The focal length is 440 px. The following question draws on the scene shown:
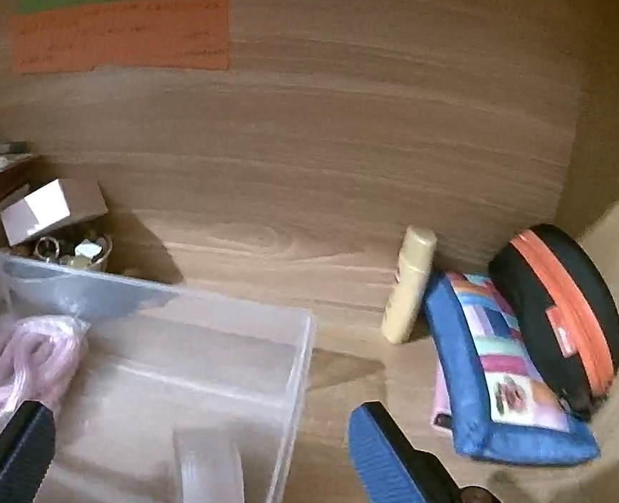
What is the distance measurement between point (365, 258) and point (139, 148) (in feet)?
0.741

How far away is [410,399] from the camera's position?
324mm

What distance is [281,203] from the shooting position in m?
0.384

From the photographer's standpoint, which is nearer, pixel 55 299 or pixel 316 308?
pixel 55 299

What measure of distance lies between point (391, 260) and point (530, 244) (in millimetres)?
134

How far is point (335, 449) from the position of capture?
0.891 ft

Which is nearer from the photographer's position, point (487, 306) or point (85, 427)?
point (85, 427)

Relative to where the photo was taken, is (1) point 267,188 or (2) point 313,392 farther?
(1) point 267,188

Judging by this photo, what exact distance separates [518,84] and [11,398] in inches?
17.74

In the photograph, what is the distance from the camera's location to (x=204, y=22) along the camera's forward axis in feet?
1.037

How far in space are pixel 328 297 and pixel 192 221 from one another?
0.147m

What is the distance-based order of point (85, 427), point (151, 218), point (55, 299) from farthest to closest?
point (151, 218) > point (55, 299) > point (85, 427)

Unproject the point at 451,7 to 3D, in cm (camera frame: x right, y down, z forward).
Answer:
(12.7, -19.6, 30.7)

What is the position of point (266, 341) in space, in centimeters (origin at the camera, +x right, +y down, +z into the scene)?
(-2.8, 6.0, 28.8)

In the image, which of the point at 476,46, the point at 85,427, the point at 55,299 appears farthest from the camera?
the point at 476,46

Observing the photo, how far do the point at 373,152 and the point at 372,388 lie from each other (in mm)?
189

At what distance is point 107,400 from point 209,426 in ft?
0.250

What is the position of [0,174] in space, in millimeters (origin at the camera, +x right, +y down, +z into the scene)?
(-255, -73, 302)

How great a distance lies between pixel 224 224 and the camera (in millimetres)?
394

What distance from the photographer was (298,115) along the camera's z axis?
35.2 cm

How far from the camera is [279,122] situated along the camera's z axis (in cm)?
35.5

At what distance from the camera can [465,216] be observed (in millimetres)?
383

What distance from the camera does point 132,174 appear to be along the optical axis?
1.222 ft
